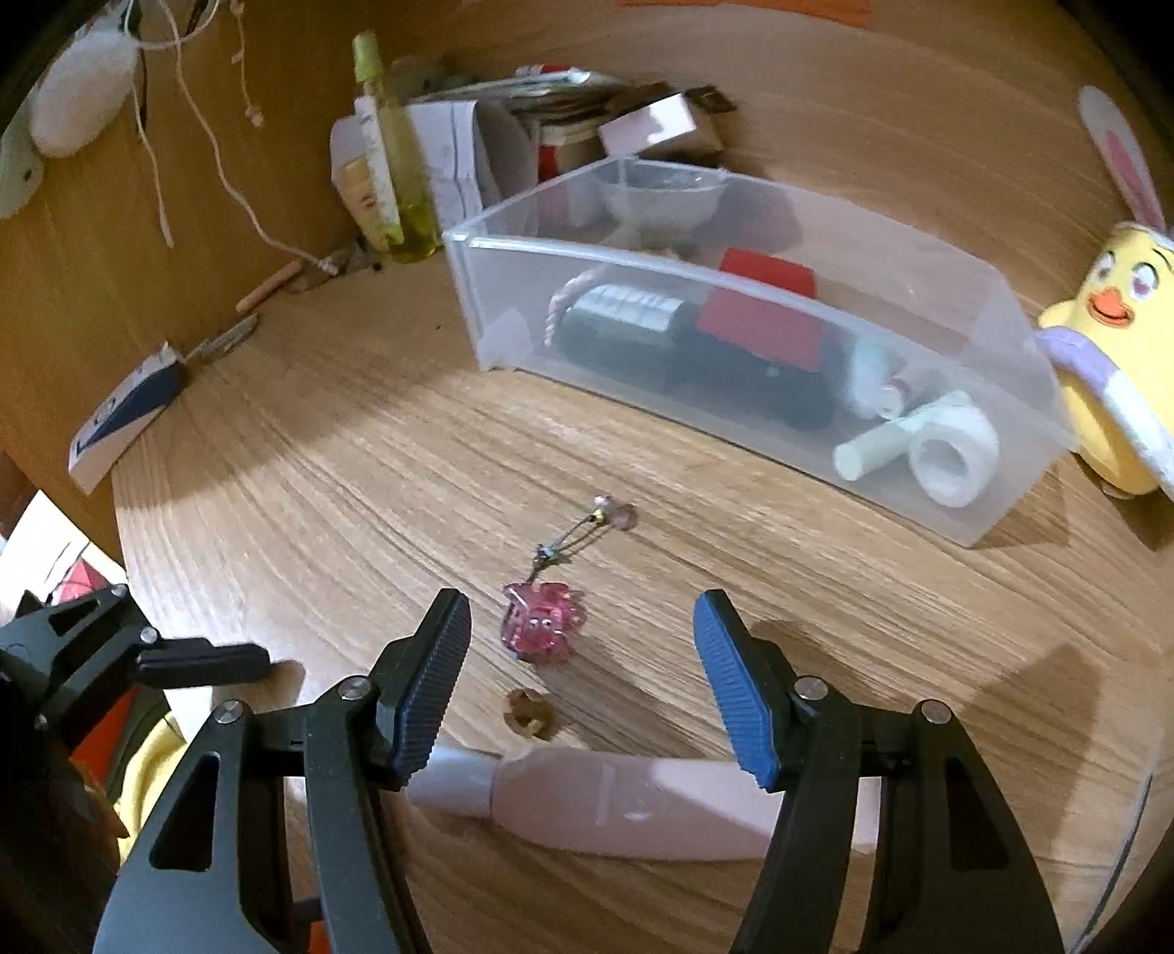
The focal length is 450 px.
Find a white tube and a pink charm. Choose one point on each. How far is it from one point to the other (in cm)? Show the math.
White tube: at (853, 459), depth ≈ 15.1 cm
Pink charm: at (540, 627), depth ≈ 14.2 cm
Difference in the image plane ≈ 13.1 cm
Depth difference = 15.1 - 14.2 = 0.9 cm
Total distance = √(difference in the image plane² + depth difference²) = √(13.1² + 0.9²) = 13.1 cm
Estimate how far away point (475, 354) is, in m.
0.22
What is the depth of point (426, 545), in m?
0.17
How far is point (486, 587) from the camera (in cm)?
15.5
